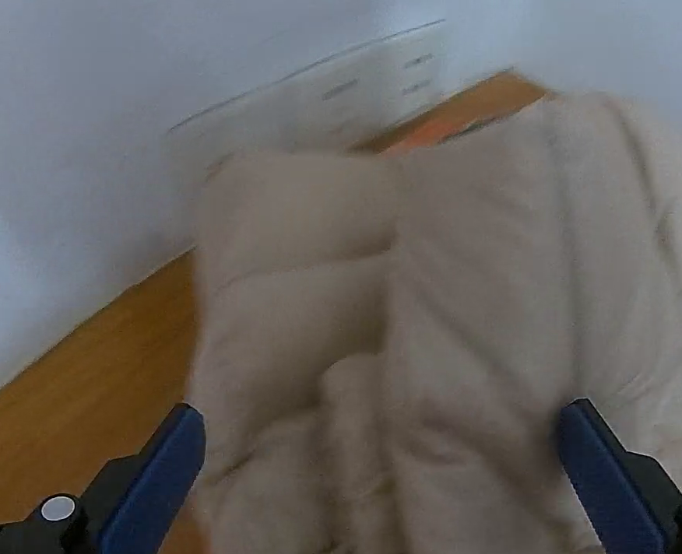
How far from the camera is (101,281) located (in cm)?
32.6

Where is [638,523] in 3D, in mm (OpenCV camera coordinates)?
(48, 41, 60)

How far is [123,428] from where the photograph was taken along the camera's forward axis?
0.833 feet

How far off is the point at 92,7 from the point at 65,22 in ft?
0.06

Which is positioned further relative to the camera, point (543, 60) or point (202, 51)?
point (543, 60)

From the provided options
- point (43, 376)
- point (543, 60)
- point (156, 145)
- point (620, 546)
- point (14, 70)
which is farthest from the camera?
point (543, 60)

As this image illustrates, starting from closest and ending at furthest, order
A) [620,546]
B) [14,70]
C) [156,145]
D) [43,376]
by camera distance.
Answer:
[620,546], [14,70], [43,376], [156,145]

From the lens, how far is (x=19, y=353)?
285 mm

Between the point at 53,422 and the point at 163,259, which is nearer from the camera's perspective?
the point at 53,422

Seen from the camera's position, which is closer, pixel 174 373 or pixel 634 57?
pixel 174 373

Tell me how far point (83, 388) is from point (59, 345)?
0.04 meters

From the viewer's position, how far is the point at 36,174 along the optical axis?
27.6cm

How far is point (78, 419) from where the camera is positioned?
256mm

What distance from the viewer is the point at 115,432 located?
0.25 meters

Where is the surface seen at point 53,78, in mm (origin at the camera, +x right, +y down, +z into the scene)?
(-186, -126, 248)

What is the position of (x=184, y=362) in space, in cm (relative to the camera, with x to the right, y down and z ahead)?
(-9.7, 5.2, 28.1)

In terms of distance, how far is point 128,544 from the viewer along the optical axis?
6.7 cm

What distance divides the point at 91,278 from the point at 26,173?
95mm

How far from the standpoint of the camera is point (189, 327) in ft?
0.98

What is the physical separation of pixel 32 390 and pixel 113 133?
186mm

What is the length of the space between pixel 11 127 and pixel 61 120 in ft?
0.12

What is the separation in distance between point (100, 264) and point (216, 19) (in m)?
0.20

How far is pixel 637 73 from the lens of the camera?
39.6 centimetres
